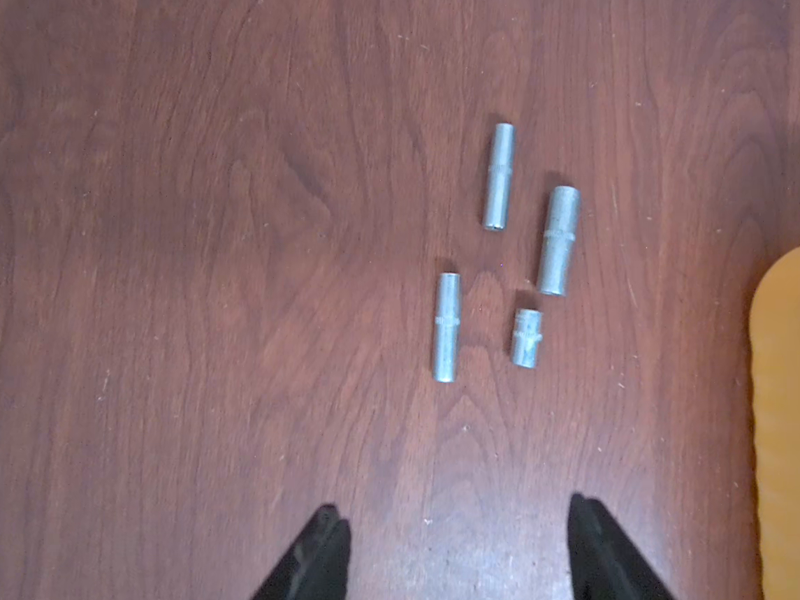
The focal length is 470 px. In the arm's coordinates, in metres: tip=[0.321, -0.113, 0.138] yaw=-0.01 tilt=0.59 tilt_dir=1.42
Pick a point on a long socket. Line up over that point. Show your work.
Long socket: pixel (448, 288)
Where the gripper would land: (441, 388)
Gap right in the picture ≈ 0.003 m
Gap up in the picture ≈ 0.044 m
Picture right, in the arm's axes = (cos(yaw), sin(yaw)) = (cos(-0.01), sin(-0.01)) = (1.000, -0.010)
Picture up, in the arm's axes = (-sin(yaw), cos(yaw)) = (0.010, 1.000)
Move = gap right * picture right + gap up * picture up = 0.003 * (1.000, -0.010) + 0.044 * (0.010, 1.000) = (0.003, 0.044) m
Goal = tip + move = (0.321, -0.113) + (0.003, 0.044) = (0.324, -0.069) m
Length of the move = sqrt(0.003^2 + 0.044^2) = 0.044 m
Lined up to begin with (within 0.02 m)? 0.044 >= 0.02, so no
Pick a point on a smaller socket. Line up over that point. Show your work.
Smaller socket: pixel (527, 334)
Where the gripper would land: (441, 388)
Gap right in the picture ≈ 0.039 m
Gap up in the picture ≈ 0.023 m
Picture right, in the arm's axes = (cos(yaw), sin(yaw)) = (cos(-0.01), sin(-0.01)) = (1.000, -0.010)
Picture up, in the arm's axes = (-sin(yaw), cos(yaw)) = (0.010, 1.000)
Move = gap right * picture right + gap up * picture up = 0.039 * (1.000, -0.010) + 0.023 * (0.010, 1.000) = (0.039, 0.023) m
Goal = tip + move = (0.321, -0.113) + (0.039, 0.023) = (0.360, -0.090) m
Length of the move = sqrt(0.039^2 + 0.023^2) = 0.045 m
Lined up to begin with (within 0.02 m)? 0.045 >= 0.02, so no
